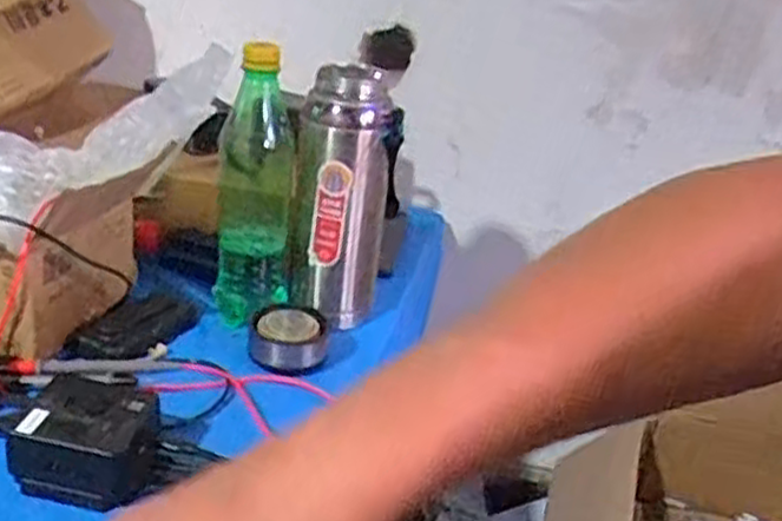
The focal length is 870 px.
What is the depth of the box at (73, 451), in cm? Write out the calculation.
Opposite edges: (5, 443), (157, 443)
True span ~ 9.9 cm
Span in pixels = 157 - 5 = 152 px
Depth = focal length * true span / span in pixels = 870 * 9.9 / 152 = 56.7 cm
